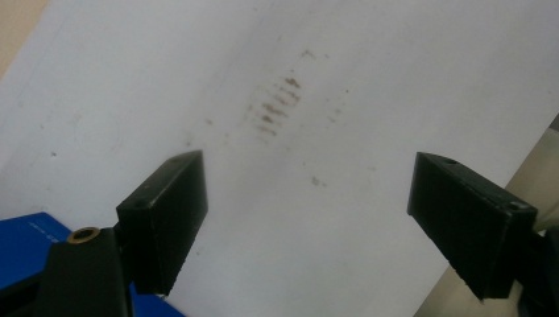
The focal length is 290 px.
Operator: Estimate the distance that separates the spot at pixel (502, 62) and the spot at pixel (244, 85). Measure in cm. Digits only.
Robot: 26
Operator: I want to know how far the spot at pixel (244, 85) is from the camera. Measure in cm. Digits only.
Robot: 30
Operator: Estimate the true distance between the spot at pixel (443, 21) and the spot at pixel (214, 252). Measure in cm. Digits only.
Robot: 33
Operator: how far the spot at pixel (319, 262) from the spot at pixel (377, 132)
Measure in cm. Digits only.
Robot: 15
